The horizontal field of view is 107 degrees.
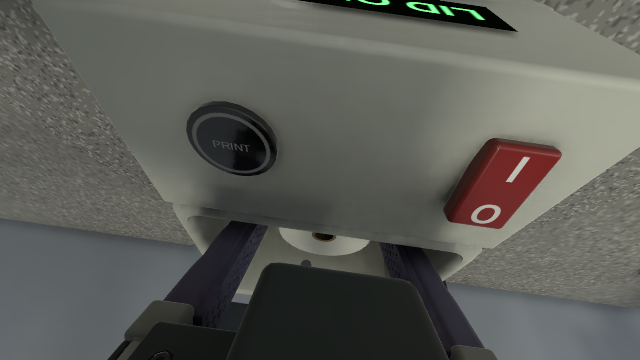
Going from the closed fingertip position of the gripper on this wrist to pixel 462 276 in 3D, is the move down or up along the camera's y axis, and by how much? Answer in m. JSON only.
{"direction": "down", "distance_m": 0.114}

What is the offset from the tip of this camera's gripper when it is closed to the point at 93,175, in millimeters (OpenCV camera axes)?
(-241, -26, 83)

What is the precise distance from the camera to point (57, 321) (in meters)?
0.287

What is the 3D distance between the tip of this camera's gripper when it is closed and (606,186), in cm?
22.0

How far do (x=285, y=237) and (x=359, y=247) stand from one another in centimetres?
5.0

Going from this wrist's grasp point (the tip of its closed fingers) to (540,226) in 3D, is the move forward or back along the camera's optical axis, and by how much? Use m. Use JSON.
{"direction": "forward", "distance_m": 0.065}

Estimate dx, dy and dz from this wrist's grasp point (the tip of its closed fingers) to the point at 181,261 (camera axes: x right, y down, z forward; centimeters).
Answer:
(-20.4, 9.6, 17.8)

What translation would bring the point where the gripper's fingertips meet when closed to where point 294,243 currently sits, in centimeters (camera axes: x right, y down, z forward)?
(-2.2, 2.3, -0.1)

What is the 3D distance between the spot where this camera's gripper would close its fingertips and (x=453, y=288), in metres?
0.303

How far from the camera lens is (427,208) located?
78mm

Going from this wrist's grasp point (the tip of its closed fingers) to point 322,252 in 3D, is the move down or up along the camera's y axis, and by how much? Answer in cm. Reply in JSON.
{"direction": "down", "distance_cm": 3.1}

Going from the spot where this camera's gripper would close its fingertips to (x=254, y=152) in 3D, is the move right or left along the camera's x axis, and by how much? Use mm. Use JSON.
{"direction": "left", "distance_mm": 22}

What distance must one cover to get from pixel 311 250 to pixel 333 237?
0.088 feet

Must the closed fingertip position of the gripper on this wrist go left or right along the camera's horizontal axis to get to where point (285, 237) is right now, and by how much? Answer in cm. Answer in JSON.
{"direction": "left", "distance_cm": 2.7}

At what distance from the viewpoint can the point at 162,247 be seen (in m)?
0.356

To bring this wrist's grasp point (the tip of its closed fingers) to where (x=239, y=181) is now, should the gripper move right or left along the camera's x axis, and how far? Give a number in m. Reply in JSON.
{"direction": "left", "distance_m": 0.030}

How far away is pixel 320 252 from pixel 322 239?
0.019 m

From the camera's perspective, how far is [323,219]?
8.9 cm

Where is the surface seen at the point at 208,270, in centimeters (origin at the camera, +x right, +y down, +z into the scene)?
(-4.0, 3.3, 8.6)

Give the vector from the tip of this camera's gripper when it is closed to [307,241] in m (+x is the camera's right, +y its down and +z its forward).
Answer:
(-0.013, 0.020, -0.005)
